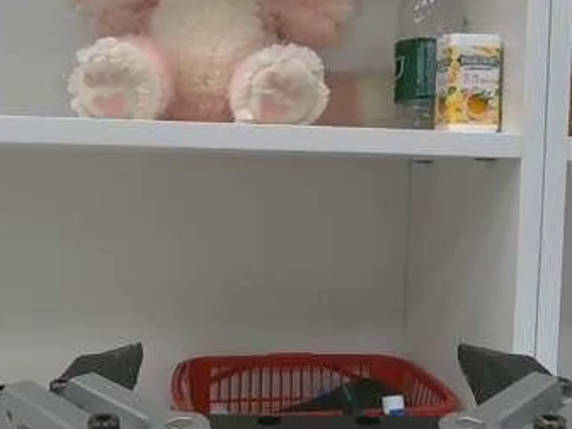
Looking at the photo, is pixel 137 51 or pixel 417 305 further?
pixel 417 305

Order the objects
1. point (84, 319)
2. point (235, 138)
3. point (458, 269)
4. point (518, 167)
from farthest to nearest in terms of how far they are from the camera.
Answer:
point (84, 319)
point (458, 269)
point (518, 167)
point (235, 138)

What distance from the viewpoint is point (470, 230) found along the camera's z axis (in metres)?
0.589

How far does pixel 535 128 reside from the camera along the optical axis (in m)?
0.505

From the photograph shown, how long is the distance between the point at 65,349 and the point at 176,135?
33.9cm

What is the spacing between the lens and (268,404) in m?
0.712

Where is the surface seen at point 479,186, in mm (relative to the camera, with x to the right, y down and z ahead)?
(165, -24, 575)

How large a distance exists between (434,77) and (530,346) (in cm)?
23.6

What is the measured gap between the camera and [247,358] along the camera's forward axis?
71.0 centimetres

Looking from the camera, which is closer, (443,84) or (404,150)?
(404,150)

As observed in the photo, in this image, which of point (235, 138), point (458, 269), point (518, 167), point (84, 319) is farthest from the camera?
point (84, 319)

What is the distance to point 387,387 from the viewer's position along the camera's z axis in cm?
69.9

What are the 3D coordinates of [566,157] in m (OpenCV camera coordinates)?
(0.213, -0.044, 0.511)

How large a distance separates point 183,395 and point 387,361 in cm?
23.8

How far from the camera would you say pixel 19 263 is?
2.207 ft

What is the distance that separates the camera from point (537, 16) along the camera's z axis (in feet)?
1.639

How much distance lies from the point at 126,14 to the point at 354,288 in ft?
1.216

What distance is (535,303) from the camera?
20.27 inches

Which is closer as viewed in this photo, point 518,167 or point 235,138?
point 235,138

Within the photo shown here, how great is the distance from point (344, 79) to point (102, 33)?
23.7cm

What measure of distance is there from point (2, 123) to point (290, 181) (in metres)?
0.338

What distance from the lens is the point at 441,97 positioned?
54.0cm

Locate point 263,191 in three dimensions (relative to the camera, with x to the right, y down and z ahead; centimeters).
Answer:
(-2.5, -2.5, 71.0)
